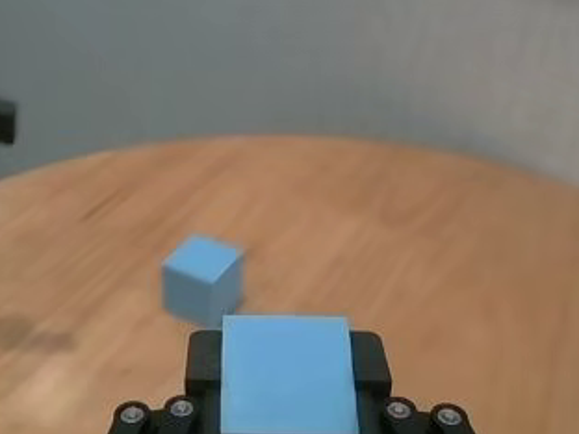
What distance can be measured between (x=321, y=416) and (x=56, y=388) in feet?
0.703

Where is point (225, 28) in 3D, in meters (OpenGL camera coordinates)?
(-0.059, 0.172, -0.657)

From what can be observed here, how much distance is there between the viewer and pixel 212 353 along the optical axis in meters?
0.155

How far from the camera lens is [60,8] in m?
0.812

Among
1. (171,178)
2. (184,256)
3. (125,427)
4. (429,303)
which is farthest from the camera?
(171,178)

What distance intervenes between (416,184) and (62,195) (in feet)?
0.758

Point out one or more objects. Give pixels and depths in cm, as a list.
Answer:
- held blue block (286,397): 14.9 cm

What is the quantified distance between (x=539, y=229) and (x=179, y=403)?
1.181ft

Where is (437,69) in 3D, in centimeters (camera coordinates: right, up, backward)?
(10.7, 10.8, -53.5)

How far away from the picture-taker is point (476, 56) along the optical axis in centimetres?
51.1

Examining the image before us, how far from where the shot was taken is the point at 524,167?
1.714ft

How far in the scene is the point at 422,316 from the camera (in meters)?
0.384

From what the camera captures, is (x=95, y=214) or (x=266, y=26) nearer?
(x=95, y=214)

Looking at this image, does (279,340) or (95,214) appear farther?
(95,214)

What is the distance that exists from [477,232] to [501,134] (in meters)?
0.107

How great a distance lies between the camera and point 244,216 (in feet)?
1.476

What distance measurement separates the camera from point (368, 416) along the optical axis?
0.148 metres

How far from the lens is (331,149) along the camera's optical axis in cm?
52.6
